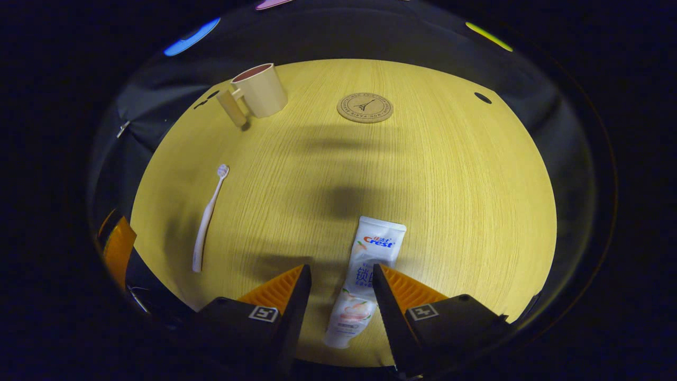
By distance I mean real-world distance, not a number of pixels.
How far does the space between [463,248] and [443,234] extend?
1.41 inches

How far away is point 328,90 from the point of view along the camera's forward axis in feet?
0.891

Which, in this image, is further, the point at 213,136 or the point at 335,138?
the point at 213,136

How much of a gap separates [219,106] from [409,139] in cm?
46.5

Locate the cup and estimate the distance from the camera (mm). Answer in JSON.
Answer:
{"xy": [258, 90], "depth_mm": 201}

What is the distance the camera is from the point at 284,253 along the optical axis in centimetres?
16.5

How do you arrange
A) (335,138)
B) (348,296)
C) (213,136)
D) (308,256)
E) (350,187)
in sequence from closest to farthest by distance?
(348,296) < (308,256) < (350,187) < (335,138) < (213,136)

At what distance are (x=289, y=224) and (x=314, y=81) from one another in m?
0.341

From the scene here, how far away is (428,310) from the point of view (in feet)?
0.201

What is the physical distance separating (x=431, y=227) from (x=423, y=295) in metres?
0.095

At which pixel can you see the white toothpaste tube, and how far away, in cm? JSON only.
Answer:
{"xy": [365, 275], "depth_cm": 14.3}

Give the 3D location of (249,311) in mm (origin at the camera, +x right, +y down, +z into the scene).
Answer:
(-49, 72, 61)

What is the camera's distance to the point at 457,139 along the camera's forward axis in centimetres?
20.3

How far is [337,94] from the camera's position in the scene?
263mm

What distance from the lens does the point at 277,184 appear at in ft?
0.649

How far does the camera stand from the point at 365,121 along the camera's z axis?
8.84 inches

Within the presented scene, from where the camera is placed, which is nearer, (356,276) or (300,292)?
(300,292)

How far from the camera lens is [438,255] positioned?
5.85 inches

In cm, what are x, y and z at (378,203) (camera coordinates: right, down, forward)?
(4.2, 1.0, 17.8)
